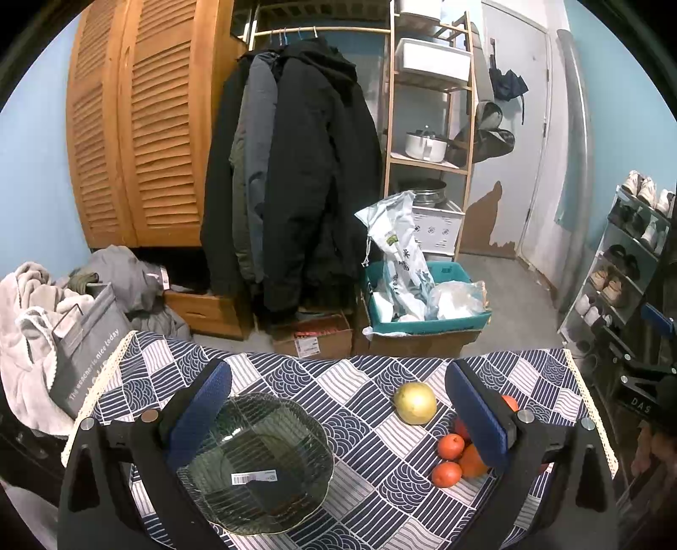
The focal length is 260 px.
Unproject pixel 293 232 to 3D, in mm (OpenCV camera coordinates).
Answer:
(-104, -127, 613)

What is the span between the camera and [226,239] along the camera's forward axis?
66.1 cm

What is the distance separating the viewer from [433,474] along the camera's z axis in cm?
30.5

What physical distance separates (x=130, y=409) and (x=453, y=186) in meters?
1.361

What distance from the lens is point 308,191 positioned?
1.935ft

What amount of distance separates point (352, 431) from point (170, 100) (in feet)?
3.058

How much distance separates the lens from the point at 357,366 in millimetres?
491

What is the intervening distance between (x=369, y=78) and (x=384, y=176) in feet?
1.634

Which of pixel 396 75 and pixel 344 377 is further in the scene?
pixel 396 75

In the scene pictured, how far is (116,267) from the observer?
2.073ft

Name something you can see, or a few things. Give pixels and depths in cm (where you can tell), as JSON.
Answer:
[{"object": "ribbed green glass bowl", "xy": [258, 459]}, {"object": "navy patterned tablecloth", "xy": [360, 423], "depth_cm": 38.3}]

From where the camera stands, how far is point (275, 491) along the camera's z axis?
0.298 m

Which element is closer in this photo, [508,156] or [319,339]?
[319,339]

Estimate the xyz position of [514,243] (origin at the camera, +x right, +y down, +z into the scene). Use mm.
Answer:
(1427, -333, 1716)

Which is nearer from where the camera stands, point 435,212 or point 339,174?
point 339,174

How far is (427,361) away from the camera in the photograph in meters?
0.498

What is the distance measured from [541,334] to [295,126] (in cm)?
150.5

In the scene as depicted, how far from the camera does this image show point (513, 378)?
0.459 meters
